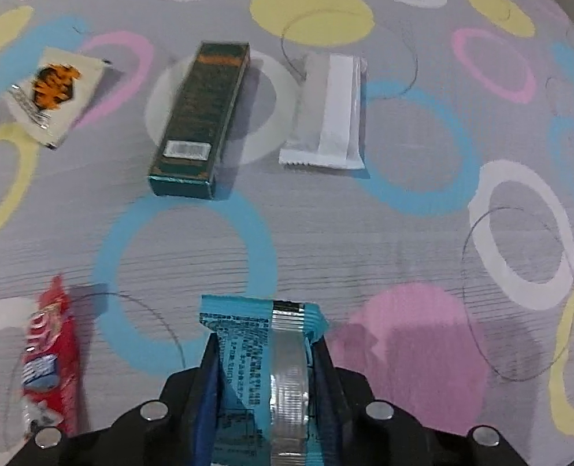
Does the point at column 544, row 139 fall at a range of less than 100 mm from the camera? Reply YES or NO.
NO
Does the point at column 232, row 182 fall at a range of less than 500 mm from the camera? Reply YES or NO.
YES
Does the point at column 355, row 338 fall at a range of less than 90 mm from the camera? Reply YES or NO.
NO
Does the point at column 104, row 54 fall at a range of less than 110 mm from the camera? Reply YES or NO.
NO
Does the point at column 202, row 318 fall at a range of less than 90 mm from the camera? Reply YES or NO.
NO
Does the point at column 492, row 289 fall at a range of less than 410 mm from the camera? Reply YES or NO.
YES
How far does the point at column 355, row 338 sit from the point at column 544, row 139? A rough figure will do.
Somewhere around 243 mm.
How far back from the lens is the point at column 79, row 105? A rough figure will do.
Maybe 213 mm.
